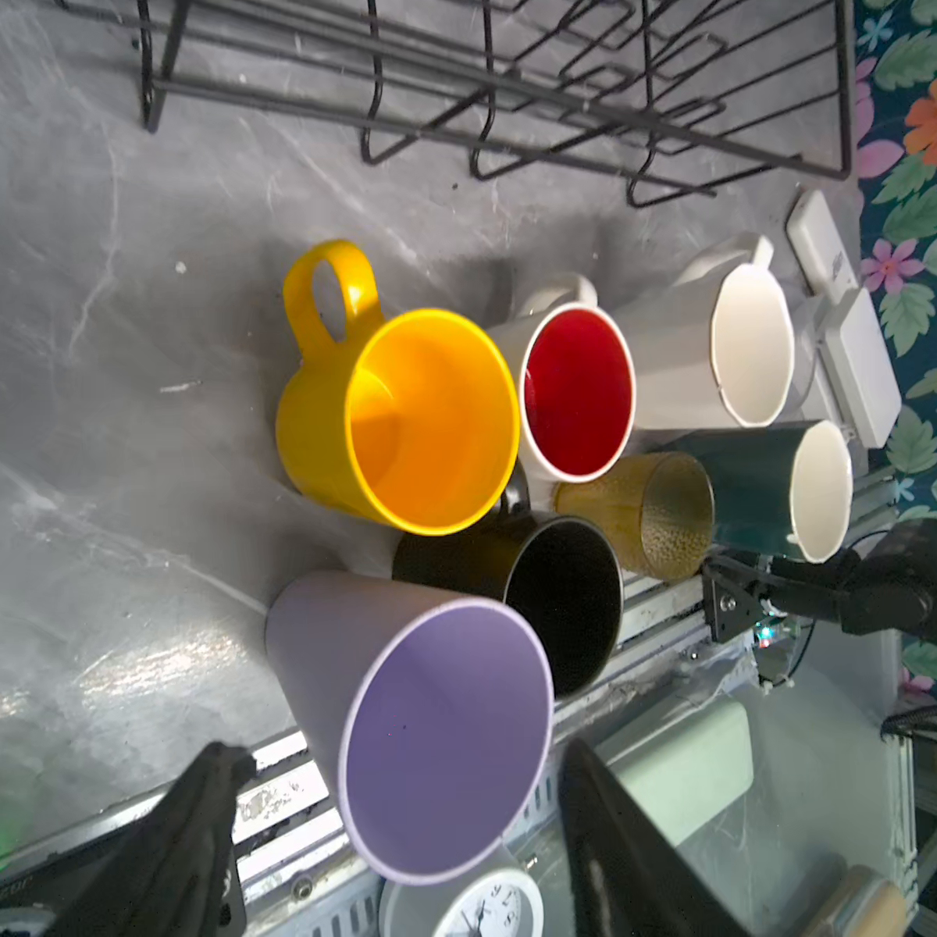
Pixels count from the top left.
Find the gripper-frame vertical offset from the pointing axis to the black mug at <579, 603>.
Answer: down 9.3 centimetres
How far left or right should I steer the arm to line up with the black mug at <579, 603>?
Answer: right 9.7 centimetres
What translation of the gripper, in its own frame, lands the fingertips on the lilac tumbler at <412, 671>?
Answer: right 0.8 centimetres, then down 10.6 centimetres, then forward 12.6 centimetres
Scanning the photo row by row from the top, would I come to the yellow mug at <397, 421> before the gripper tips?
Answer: yes
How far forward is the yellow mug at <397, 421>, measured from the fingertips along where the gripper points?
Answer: ~20.9 centimetres
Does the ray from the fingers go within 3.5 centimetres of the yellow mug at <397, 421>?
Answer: yes
